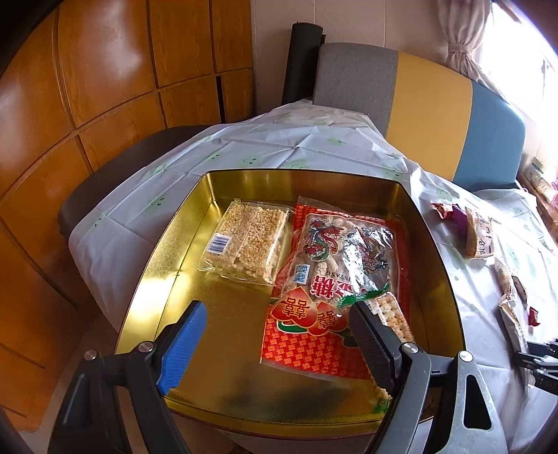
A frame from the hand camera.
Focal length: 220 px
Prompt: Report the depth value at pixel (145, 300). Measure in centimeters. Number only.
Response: 16.4

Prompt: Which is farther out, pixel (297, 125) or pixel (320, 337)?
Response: pixel (297, 125)

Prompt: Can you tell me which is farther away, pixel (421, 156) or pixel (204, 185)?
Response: pixel (421, 156)

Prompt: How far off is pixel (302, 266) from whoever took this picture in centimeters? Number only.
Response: 20.3

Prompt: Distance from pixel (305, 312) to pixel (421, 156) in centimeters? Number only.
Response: 95.8

